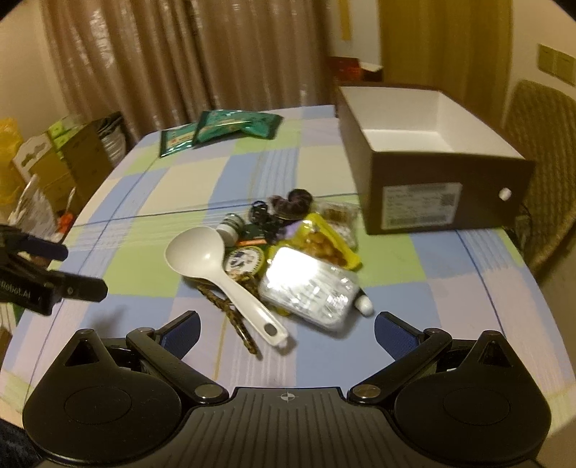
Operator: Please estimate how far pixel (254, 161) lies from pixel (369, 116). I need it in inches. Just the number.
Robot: 10.8
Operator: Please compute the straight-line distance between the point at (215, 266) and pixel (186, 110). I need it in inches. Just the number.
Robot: 60.1
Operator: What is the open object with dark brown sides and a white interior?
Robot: It is a box.
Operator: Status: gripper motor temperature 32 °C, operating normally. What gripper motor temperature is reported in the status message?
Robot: The reported gripper motor temperature is 32 °C.
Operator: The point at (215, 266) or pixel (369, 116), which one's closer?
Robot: point at (215, 266)
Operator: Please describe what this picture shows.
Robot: The picture shows a pile of assorted small items on a table with a pale striped covering, beside an open dark brown box with a white interior, with black gripper parts visible in the foreground and at the left edge.
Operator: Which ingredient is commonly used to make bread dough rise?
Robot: Yeast is commonly used to make bread dough rise.
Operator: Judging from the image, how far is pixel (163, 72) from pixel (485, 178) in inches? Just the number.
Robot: 64.2
